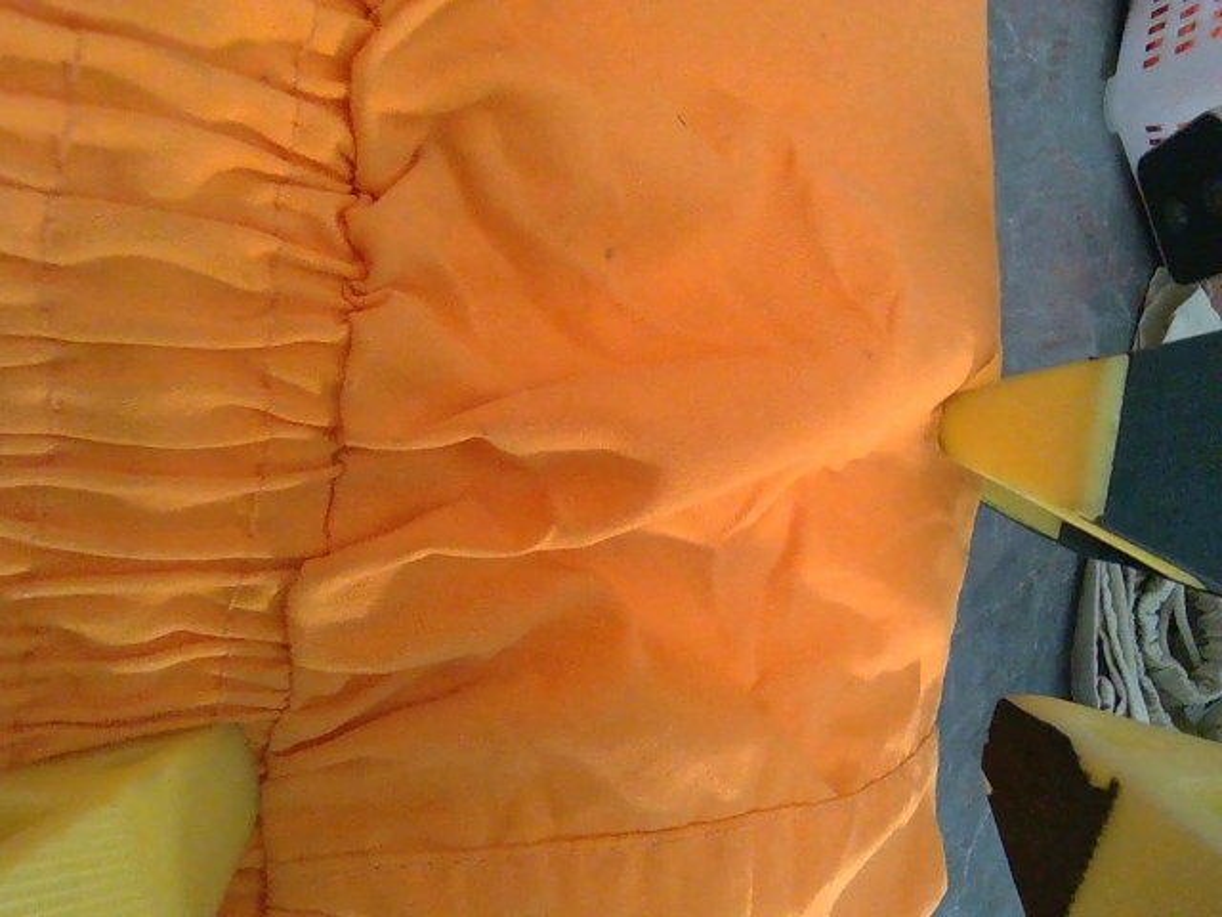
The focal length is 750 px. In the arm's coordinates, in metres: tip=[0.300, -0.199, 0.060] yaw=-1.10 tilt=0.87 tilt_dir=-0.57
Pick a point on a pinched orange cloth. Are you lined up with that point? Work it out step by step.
Pinched orange cloth: at (482, 362)
Going straight down, the gripper lands at: (496, 691)
Offset right in the image ~ 0.003 m
Offset up in the image ~ 0.049 m
Image right, in the arm's axes = (cos(yaw), sin(yaw)) = (cos(-1.10), sin(-1.10)) = (0.454, -0.891)
Image up, in the arm's axes = (-sin(yaw), cos(yaw)) = (0.891, 0.454)
Move = offset right * image right + offset up * image up = 0.003 * (0.454, -0.891) + 0.049 * (0.891, 0.454) = (0.045, 0.020) m
New position = tip + move = (0.300, -0.199) + (0.045, 0.020) = (0.345, -0.179) m
Distance to move = sqrt(0.045**2 + 0.020**2) = 0.049 m
Lined up (within 0.02 m)? 0.049 >= 0.02, so no
